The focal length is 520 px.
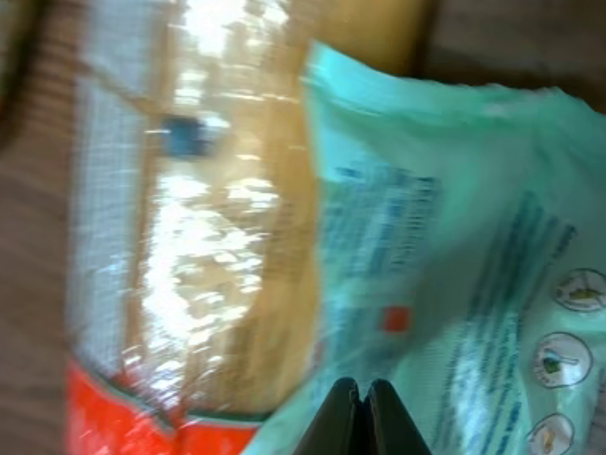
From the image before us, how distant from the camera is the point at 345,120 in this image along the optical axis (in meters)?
0.094

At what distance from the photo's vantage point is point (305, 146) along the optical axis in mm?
103

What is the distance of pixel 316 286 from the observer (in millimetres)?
115

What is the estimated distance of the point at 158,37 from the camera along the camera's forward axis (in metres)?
0.103

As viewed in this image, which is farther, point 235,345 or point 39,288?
point 39,288

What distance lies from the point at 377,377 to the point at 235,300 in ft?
0.125

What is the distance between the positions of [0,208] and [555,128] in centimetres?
21.0

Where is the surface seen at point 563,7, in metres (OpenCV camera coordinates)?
(0.055, -0.047, 0.102)

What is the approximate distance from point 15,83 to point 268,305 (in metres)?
0.136

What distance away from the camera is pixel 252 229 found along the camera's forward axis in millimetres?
114

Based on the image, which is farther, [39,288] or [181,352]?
[39,288]

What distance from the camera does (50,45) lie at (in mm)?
179

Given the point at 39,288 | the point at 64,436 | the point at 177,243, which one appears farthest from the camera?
the point at 64,436

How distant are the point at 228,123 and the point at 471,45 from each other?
5.8 cm

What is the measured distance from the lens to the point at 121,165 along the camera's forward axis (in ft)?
0.391

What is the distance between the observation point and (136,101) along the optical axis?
11.1cm

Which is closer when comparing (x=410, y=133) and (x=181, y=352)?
(x=410, y=133)

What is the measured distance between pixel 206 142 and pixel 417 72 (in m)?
0.053

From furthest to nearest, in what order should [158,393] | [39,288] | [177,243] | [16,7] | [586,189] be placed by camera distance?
[39,288], [16,7], [158,393], [177,243], [586,189]

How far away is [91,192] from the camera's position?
0.428 feet

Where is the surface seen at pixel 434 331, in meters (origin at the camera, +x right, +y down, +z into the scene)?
(0.026, 0.020, 0.100)

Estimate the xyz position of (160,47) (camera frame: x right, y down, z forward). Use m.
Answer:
(-0.027, -0.035, 0.103)

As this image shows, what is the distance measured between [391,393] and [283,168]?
0.159 ft
